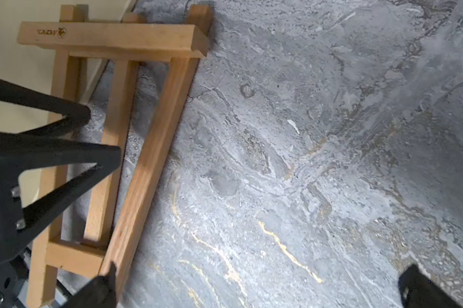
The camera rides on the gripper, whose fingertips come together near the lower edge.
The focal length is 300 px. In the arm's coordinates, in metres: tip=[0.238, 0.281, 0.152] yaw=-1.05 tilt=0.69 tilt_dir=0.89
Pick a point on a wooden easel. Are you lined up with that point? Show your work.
Wooden easel: at (130, 41)
Spot straight below the gripper: (317, 229)
Error right in the image ≈ -0.155 m
Error up in the image ≈ 0.146 m
Image right, in the arm's axes = (cos(yaw), sin(yaw)) = (cos(-1.05), sin(-1.05)) = (0.498, -0.867)
Image up, in the arm's axes = (-sin(yaw), cos(yaw)) = (0.867, 0.498)
Move = error right × image right + error up × image up = -0.155 × (0.498, -0.867) + 0.146 × (0.867, 0.498) = (0.049, 0.207) m
Goal = tip + move = (0.238, 0.281) + (0.049, 0.207) = (0.287, 0.488) m
Length of the move = √(0.049² + 0.207²) = 0.213 m
Lined up (within 0.02 m)? 0.213 ≥ 0.02, so no
